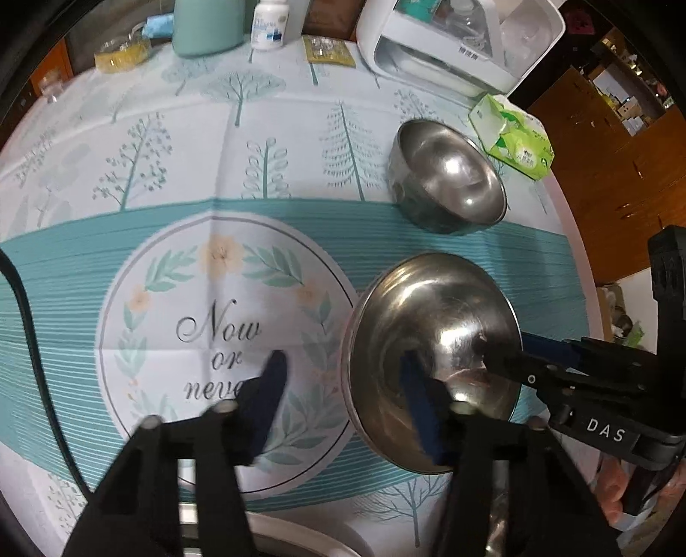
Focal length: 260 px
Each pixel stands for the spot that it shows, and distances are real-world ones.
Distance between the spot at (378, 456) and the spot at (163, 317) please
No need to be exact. 176mm
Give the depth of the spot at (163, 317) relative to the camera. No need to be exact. 146mm
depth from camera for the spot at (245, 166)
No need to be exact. 190mm
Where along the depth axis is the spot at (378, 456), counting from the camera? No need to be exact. 159mm
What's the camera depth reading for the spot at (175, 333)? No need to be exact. 146mm
